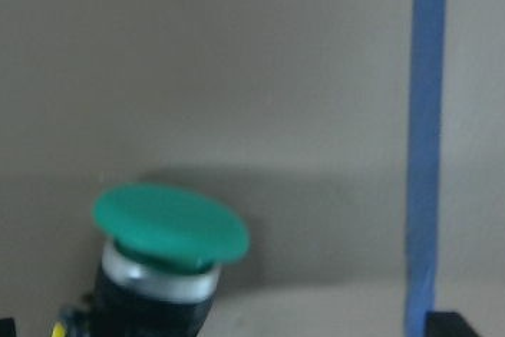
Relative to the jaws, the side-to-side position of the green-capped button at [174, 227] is 1.0 centimetres left.
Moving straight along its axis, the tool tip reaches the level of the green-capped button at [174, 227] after 1.9 centimetres.
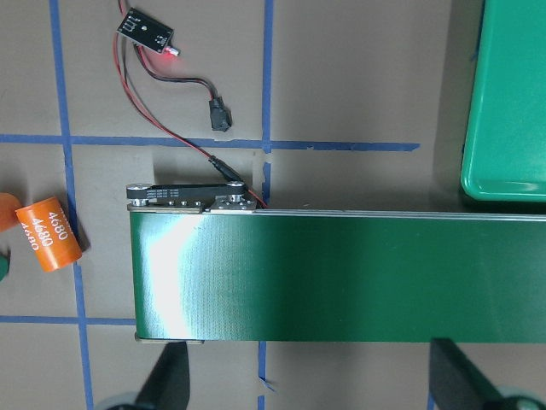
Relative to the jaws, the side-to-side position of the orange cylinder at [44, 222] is 28.0 centimetres left.
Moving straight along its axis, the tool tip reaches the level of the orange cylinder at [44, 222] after 29.4 centimetres.
